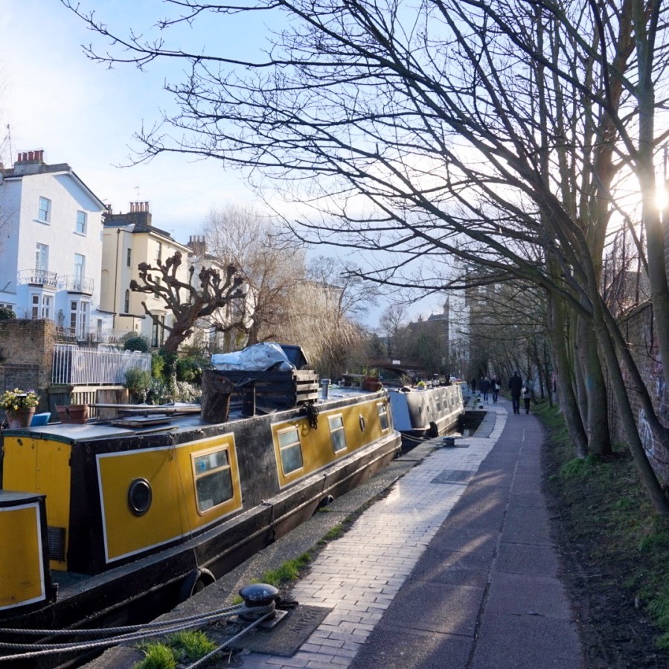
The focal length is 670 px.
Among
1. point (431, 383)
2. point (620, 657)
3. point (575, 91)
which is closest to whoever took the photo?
point (620, 657)

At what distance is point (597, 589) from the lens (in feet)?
17.7

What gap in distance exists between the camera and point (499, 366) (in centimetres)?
5575

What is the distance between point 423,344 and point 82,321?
132 feet

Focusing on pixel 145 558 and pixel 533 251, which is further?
pixel 533 251

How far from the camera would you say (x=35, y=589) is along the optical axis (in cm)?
436

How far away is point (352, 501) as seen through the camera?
9406 millimetres

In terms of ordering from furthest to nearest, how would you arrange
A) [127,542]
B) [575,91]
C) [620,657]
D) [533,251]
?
[533,251], [575,91], [127,542], [620,657]

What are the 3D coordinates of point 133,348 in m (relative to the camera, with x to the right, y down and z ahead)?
(-6.91, 0.49, 23.19)

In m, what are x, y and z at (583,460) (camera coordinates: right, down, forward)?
(3.91, 1.98, 10.61)

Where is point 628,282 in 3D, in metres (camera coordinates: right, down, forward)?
(5.21, -0.92, 11.95)

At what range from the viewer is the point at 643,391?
19.6ft

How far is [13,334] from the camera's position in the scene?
17.9 meters

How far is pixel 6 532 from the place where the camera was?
4.29 meters

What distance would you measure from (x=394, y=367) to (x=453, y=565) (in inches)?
827

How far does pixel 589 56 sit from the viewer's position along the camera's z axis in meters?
5.72

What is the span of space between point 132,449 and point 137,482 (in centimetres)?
28

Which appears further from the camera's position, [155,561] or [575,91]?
[575,91]

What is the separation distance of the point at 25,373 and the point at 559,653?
1663 centimetres

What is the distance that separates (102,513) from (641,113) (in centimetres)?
527

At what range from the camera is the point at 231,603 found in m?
5.29

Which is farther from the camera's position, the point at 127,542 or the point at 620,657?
the point at 127,542

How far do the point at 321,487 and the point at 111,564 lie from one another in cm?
425
